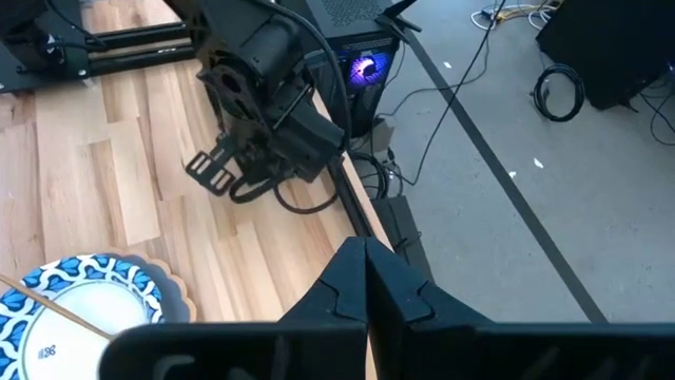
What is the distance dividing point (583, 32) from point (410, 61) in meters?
0.937

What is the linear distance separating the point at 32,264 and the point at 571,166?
2031 millimetres

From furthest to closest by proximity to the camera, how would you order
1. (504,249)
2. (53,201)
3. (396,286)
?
1. (504,249)
2. (53,201)
3. (396,286)

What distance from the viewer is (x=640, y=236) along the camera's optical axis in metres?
1.576

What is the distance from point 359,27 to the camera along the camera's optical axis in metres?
0.943

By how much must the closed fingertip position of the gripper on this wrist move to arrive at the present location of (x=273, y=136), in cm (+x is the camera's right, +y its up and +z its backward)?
(-7.3, 7.8, -24.6)

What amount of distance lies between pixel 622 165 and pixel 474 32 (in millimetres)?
1092

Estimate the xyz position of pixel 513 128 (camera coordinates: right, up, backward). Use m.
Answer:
(0.922, 0.342, -1.762)

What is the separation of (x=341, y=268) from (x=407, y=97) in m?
1.790

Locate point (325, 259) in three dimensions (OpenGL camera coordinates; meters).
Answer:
(-0.012, -0.090, -0.482)

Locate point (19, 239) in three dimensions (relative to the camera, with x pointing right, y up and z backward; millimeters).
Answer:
(-404, -57, -438)

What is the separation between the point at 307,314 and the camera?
61 millimetres

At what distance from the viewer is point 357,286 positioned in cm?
7.3

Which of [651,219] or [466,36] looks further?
[466,36]

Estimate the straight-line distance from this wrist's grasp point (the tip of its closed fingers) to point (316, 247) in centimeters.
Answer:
38.4

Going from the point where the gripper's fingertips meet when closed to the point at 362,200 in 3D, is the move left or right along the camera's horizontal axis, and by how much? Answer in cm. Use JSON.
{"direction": "right", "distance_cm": 3.1}

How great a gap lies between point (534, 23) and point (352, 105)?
1.730 metres

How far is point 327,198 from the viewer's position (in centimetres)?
52.1

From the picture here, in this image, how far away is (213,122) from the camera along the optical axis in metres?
0.554

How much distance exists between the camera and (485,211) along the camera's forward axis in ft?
4.989

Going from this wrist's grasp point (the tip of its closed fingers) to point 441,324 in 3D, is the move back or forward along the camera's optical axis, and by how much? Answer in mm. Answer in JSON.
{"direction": "back", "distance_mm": 52}

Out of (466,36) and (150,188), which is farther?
(466,36)

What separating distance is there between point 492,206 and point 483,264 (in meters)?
0.284

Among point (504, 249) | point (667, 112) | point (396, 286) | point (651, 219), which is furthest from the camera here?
point (667, 112)

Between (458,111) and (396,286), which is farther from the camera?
(458,111)

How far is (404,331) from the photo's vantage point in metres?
0.066

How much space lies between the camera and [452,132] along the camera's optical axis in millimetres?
1693
